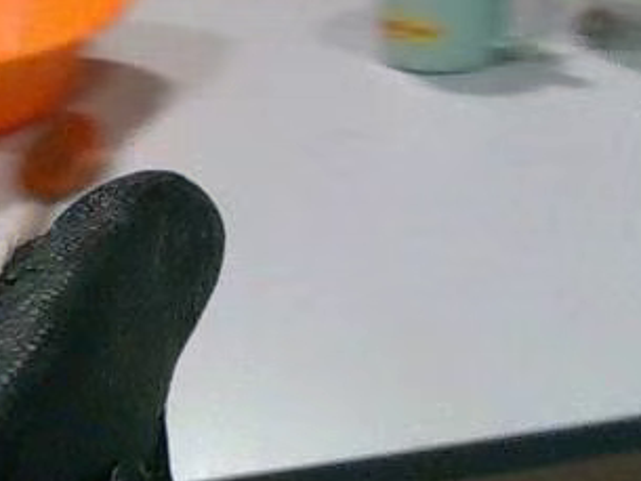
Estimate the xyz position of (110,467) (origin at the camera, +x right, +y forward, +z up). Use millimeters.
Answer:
(-17, 76, -19)

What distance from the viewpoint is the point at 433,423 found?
26.1cm

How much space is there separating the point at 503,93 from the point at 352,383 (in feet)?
0.722

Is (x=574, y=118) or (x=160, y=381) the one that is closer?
(x=160, y=381)

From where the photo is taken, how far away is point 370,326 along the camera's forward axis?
0.983ft

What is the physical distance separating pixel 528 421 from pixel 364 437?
0.049 m

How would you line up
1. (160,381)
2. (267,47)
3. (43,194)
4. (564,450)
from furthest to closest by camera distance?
(267,47) > (43,194) > (564,450) > (160,381)

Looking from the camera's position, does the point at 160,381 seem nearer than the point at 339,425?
Yes

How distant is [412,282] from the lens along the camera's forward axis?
1.040 feet

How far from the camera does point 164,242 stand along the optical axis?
8.8cm

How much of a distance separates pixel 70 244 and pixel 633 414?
0.707ft

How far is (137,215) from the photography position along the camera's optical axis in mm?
84

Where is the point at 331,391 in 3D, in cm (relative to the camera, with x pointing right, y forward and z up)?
(0.4, 27.7, -4.7)

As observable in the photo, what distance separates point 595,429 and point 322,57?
30.8cm

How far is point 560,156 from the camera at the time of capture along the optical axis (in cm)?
38.4

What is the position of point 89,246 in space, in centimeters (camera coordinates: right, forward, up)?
(-2.0, 7.7, 0.0)

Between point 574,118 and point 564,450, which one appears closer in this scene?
point 564,450

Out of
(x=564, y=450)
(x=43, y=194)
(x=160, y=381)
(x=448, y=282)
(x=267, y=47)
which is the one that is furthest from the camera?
(x=267, y=47)

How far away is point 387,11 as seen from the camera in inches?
18.38

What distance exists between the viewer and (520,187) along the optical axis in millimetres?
364

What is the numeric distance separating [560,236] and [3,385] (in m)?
0.291

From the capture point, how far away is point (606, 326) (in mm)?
285

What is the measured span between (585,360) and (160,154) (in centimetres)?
23.2
